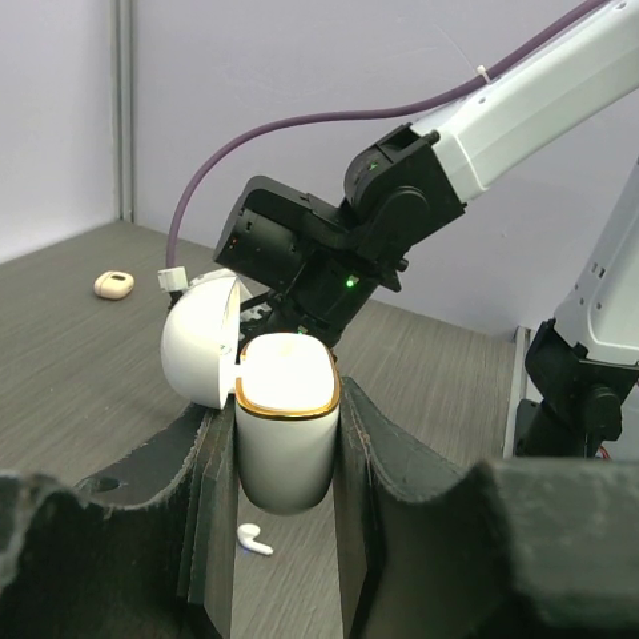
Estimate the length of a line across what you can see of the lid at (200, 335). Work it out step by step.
Physical span: about 2.6 cm
Edges: (193, 401), (207, 281)
Span in the image = sqrt((207 - 193)^2 + (401 - 281)^2) = 121 px
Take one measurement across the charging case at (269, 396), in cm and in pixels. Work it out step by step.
Physical span: about 5.1 cm
Edges: (194, 287), (329, 483)
Span in the image = sqrt((329 - 194)^2 + (483 - 287)^2) = 238 px
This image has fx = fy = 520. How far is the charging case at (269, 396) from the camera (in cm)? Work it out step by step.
Depth = focal length * physical span / span in the image = 520 * 5.1 / 238 = 11.1 cm
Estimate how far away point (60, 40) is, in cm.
75.2
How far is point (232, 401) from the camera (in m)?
0.116
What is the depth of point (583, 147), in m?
0.668
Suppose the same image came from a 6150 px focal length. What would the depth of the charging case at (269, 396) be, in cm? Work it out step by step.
Depth = focal length * physical span / span in the image = 6150 * 5.1 / 238 = 131.8 cm
